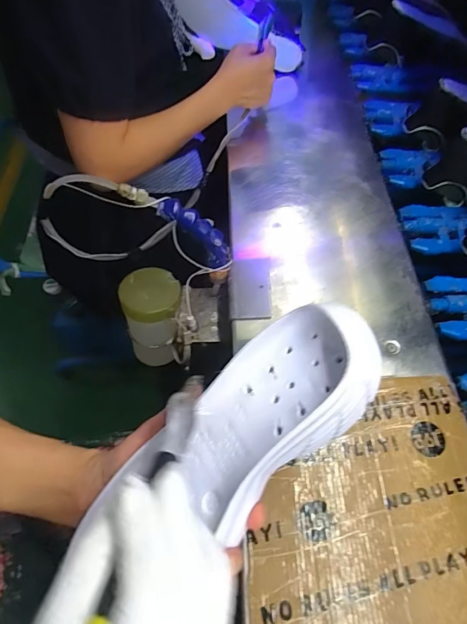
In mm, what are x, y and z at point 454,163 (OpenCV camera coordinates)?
(325, -218, 550)

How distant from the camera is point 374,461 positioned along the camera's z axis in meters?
0.38

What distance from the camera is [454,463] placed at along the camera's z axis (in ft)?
1.21

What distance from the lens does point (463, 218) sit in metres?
0.58

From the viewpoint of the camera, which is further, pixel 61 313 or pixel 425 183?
pixel 61 313

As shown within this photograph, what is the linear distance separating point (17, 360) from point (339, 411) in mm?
1176

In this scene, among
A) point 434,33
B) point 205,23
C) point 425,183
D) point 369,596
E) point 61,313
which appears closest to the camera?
point 369,596

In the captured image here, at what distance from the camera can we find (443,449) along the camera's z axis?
1.238ft

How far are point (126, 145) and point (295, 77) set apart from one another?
15.54 inches

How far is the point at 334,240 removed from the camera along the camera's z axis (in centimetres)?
52.2

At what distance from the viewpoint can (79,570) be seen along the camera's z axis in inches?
7.78

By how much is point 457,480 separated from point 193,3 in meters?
0.75

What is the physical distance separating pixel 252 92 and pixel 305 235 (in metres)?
0.25

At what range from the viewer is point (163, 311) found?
0.49 meters

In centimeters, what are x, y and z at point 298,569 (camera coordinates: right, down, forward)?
(5.6, 21.5, 33.6)

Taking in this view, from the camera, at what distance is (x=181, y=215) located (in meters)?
0.41

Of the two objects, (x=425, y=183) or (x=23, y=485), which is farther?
(x=425, y=183)

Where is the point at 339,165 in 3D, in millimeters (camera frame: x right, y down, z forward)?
(165, -226, 594)

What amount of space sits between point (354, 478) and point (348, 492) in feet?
0.05

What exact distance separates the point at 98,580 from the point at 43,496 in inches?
6.17

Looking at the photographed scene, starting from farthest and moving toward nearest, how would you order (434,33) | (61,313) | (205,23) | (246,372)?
(61,313) > (434,33) > (205,23) > (246,372)

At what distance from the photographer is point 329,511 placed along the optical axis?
0.36 metres

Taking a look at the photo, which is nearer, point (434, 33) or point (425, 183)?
point (425, 183)
